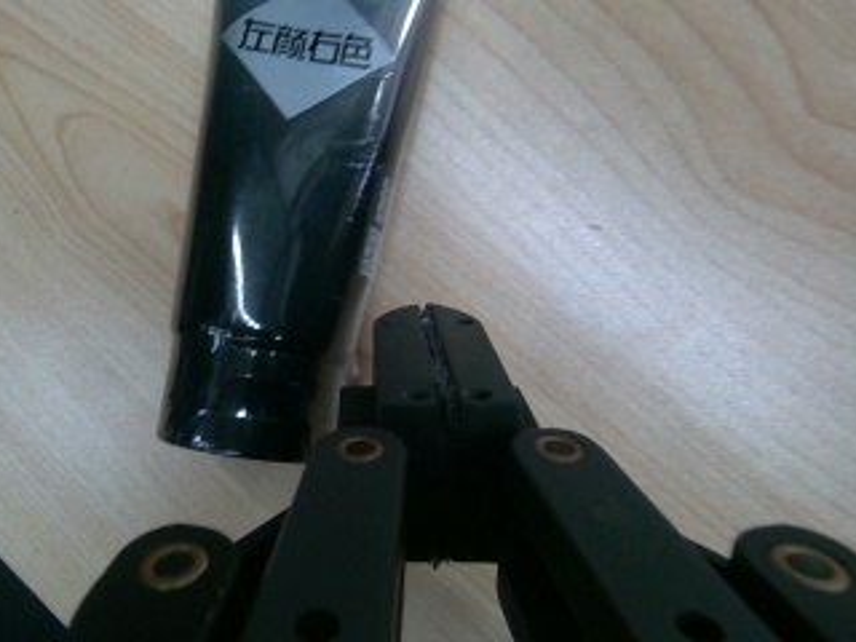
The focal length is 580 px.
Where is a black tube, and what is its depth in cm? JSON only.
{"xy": [316, 60], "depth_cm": 12.9}
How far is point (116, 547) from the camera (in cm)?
15.6
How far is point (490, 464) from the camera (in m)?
0.078
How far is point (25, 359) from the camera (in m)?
0.159
